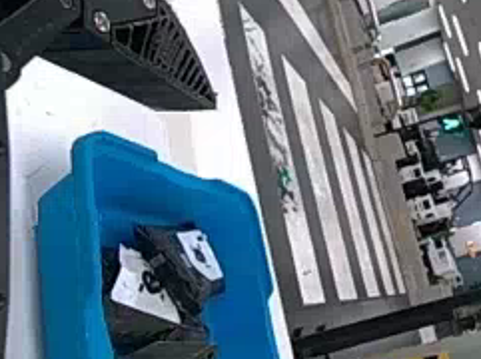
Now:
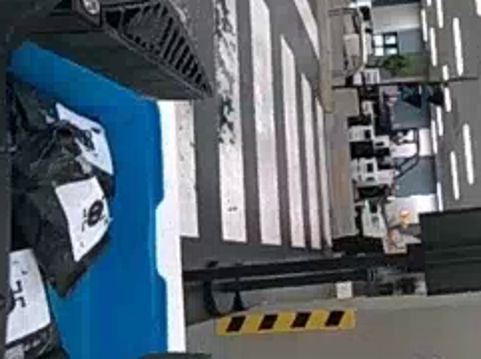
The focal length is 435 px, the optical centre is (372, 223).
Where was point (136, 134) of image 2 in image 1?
[238, 233]
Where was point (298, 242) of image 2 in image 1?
[373, 292]
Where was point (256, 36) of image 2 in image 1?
[297, 105]
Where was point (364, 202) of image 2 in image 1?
[427, 239]
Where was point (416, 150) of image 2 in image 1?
[468, 178]
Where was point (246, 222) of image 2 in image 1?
[322, 283]
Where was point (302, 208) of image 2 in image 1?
[370, 258]
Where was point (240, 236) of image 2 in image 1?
[318, 297]
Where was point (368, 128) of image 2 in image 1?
[416, 167]
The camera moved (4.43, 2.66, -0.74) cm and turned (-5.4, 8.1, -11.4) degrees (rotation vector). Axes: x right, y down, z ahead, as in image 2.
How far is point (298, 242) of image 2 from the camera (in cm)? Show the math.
Match in image 1: (373, 292)
Lens distortion: small
With the camera's turn undone = (373, 292) rotated by (5.4, -8.1, 11.4) degrees = (302, 244)
Disparity in x = 302 - 298 = 4 px, too small to triangulate
Depth ~ 460.3 cm
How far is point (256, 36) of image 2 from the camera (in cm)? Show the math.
Match in image 1: (297, 105)
Lens distortion: small
With the camera's turn undone = (297, 105) rotated by (5.4, -8.1, 11.4) degrees = (260, 35)
Disparity in x = 260 - 256 = 4 px, too small to triangulate
Depth ~ 365.0 cm
